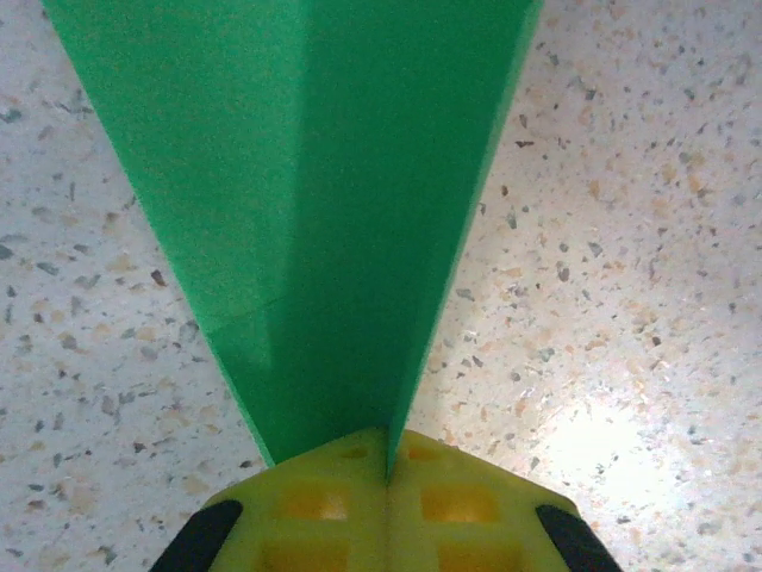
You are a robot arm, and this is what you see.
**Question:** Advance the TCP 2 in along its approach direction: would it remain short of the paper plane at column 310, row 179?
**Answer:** No

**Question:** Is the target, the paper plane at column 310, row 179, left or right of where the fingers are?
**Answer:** Left

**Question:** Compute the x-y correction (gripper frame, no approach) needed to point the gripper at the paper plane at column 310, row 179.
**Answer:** Left 0.7 in, up 1.9 in

